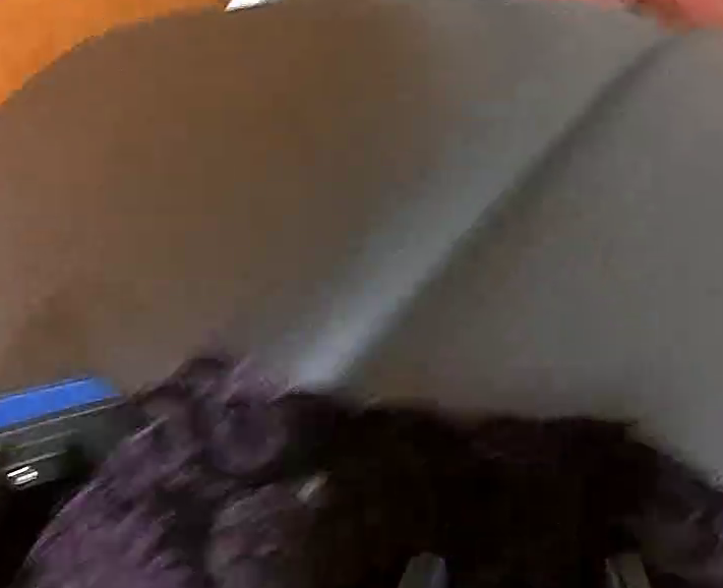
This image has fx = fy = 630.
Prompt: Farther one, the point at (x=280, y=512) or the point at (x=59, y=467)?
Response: The point at (x=59, y=467).

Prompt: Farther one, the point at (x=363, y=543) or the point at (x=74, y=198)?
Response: The point at (x=74, y=198).

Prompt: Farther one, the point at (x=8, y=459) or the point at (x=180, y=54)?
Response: The point at (x=180, y=54).

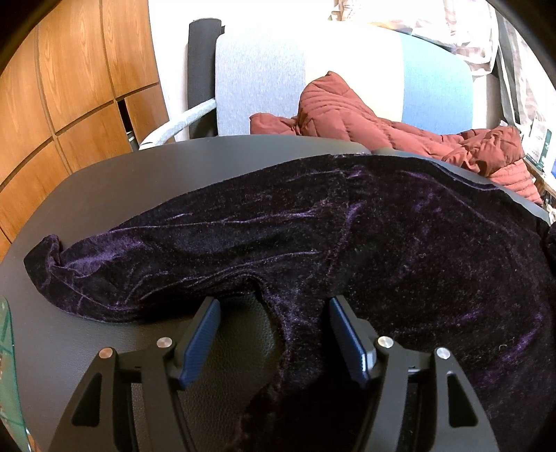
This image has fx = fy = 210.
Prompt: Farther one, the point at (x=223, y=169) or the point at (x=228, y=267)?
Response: The point at (x=223, y=169).

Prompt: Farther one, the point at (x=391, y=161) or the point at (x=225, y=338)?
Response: The point at (x=391, y=161).

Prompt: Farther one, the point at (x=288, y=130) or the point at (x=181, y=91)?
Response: The point at (x=181, y=91).

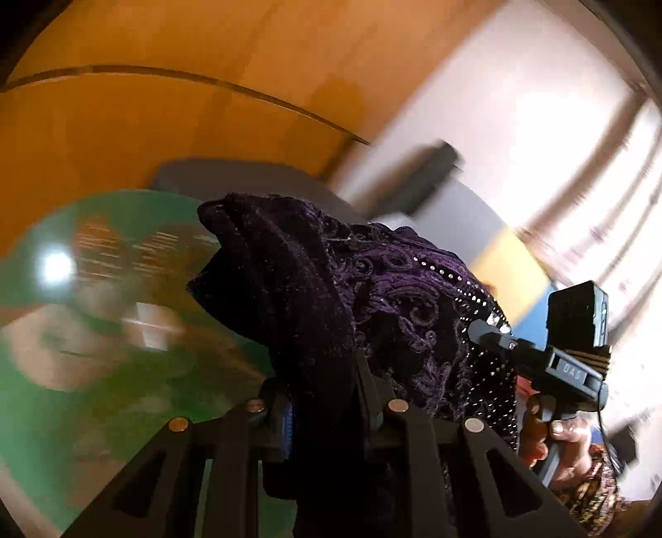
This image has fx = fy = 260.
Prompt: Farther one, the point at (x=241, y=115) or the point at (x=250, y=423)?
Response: The point at (x=241, y=115).

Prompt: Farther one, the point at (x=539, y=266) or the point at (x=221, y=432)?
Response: The point at (x=539, y=266).

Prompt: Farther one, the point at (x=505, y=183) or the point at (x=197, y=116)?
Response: The point at (x=505, y=183).

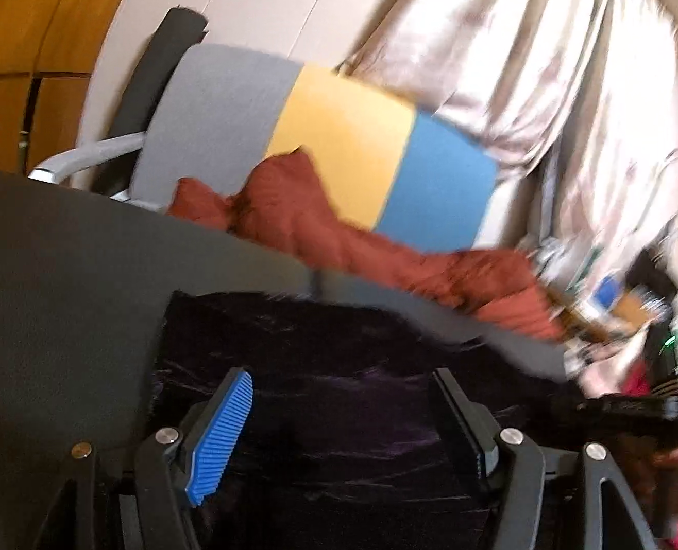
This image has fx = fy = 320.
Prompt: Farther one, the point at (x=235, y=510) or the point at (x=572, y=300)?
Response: The point at (x=572, y=300).

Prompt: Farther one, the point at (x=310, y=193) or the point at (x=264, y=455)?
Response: The point at (x=310, y=193).

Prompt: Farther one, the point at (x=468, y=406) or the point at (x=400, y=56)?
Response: The point at (x=400, y=56).

